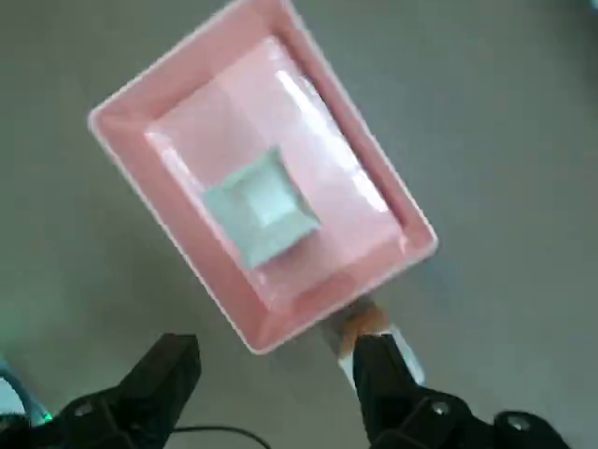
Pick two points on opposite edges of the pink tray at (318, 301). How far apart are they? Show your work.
Physical span ≈ 32.0 cm
Edge pixels: (177, 45), (341, 307)
Span in pixels = √((341 − 177)² + (307 − 45)²) = 309 px
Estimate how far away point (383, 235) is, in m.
0.47
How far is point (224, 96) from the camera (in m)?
0.46
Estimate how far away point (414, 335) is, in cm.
49.3
